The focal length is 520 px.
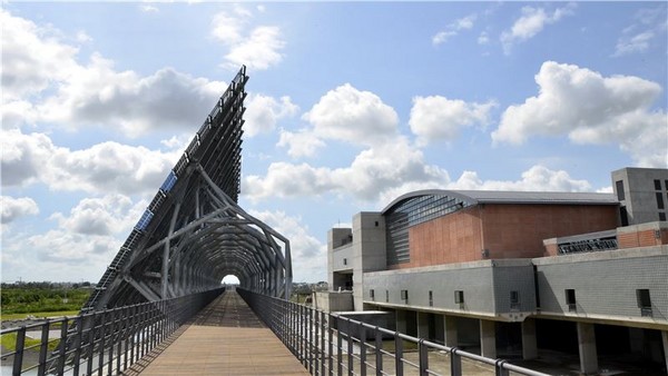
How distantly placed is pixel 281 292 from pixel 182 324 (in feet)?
45.2

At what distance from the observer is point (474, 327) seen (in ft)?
150

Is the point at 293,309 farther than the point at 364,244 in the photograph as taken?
No

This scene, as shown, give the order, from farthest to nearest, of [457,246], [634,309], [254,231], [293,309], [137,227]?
[457,246], [254,231], [137,227], [634,309], [293,309]

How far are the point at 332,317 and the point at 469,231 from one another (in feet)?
118

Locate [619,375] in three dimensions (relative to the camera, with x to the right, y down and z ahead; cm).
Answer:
(1711, 1124, 3125)

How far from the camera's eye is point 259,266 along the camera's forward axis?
58.4 m

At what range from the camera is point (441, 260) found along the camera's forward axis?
4800 cm

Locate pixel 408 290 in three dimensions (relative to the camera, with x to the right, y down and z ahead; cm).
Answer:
(681, 947, 4797)

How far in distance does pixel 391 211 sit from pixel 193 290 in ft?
83.2

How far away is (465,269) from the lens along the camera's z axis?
37.2m

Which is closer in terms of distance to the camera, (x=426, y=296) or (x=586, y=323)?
(x=586, y=323)

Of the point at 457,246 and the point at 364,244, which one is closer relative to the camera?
the point at 457,246

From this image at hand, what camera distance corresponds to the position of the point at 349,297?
68125mm

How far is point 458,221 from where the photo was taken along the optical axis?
4547 centimetres

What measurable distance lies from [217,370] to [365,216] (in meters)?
55.1

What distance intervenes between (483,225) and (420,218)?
14.0 metres

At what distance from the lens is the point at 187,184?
115ft

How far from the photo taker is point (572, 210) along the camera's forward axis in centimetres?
4278

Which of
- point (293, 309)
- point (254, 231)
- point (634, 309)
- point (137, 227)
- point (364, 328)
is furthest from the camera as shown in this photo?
point (254, 231)

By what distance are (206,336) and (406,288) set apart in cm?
3159

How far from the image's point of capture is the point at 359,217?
2633 inches

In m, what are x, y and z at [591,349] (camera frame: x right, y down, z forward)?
(15.90, 10.00, 32.19)
